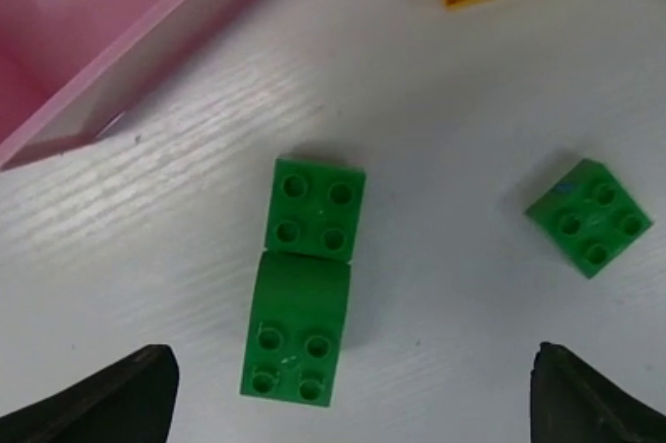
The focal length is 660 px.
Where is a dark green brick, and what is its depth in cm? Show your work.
Position in the image: (589, 216)
Edge pixels: (559, 183), (622, 252)
Apparent size = √((622 − 559)² + (252 − 183)²) = 93 px
True size ≈ 3.5 cm
Distance = focal length × true size ÷ apparent size = 660 × 3.5 ÷ 93 = 24.8 cm
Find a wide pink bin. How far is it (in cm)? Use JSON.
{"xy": [39, 4], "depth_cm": 22.8}
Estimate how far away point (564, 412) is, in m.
0.116
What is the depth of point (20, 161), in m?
0.185
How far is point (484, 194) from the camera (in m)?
0.256
